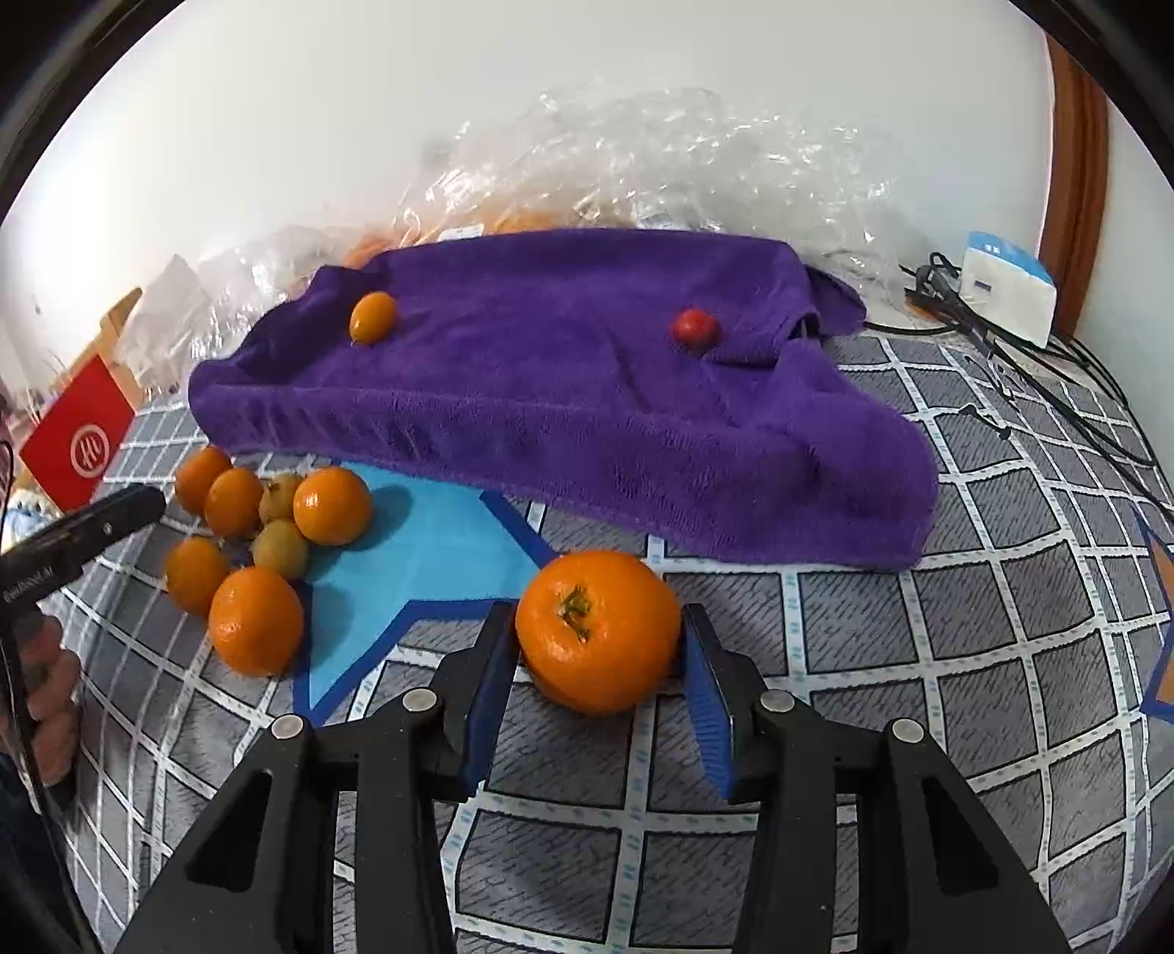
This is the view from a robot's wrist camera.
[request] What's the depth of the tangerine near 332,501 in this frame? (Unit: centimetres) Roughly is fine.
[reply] That's 15 centimetres.
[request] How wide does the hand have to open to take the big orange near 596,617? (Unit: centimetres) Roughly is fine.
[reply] 4 centimetres wide.
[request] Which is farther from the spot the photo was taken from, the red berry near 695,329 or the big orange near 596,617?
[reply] The red berry is the more distant one.
